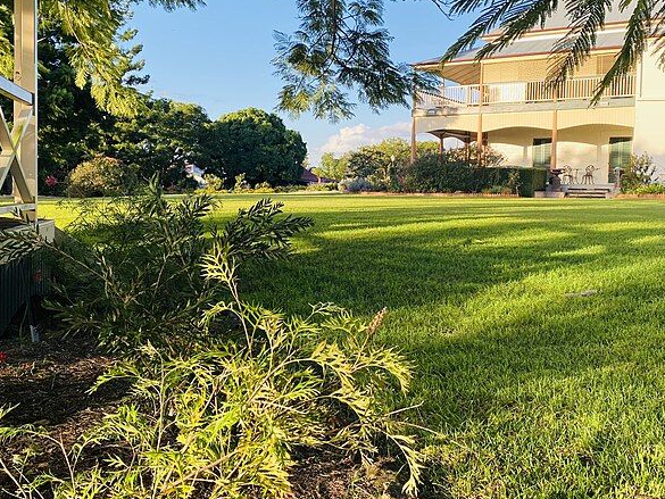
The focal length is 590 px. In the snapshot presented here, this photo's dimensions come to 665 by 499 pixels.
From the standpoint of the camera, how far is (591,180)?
24.7 meters

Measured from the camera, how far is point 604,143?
2591 cm

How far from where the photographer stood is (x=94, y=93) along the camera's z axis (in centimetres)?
774

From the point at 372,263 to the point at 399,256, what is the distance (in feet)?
1.27

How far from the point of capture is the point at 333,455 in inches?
86.9

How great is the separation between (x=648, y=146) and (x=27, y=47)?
82.2 feet

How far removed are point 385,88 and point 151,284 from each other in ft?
10.0

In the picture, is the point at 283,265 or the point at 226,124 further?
the point at 226,124

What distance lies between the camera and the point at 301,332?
171 centimetres

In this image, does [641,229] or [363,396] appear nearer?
[363,396]

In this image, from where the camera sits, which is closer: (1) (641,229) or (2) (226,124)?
(1) (641,229)

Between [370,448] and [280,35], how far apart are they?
163 inches

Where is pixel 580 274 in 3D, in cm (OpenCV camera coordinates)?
(205, 20, 494)

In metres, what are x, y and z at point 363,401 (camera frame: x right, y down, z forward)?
(0.08, 0.41, 1.61)

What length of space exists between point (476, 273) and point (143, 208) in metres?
2.95

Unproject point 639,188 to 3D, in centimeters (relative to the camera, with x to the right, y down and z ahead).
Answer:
(1046, -211, 2030)

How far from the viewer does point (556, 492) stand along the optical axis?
189cm

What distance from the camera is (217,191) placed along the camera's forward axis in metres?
23.6

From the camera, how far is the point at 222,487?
1316 millimetres

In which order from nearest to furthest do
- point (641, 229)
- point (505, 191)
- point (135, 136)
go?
point (641, 229)
point (505, 191)
point (135, 136)

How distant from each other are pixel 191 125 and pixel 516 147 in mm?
17965

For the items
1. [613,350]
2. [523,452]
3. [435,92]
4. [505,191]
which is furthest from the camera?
[505,191]

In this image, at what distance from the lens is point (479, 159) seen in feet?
72.1
